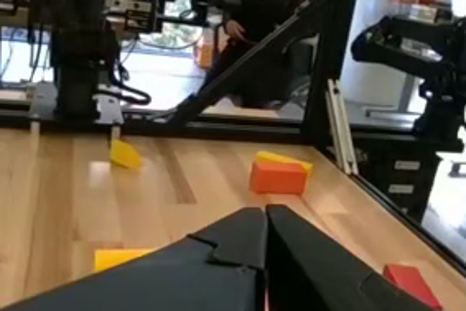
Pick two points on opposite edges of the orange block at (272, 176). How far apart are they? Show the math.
Actual span ≈ 6.7 cm
Opposite edges: (250, 174), (304, 181)
Span in pixels = √((304 - 250)² + (181 - 174)²) = 54 px
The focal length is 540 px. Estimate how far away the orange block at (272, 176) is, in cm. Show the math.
Distance = focal length × actual span / span in pixels = 540 × 6.7 / 54 = 67.0 cm
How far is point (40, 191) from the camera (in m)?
0.556
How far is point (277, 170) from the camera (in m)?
0.642
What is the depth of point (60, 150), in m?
0.671
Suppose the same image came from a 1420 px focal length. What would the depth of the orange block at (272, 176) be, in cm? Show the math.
Distance = focal length × actual span / span in pixels = 1420 × 6.7 / 54 = 176.2 cm
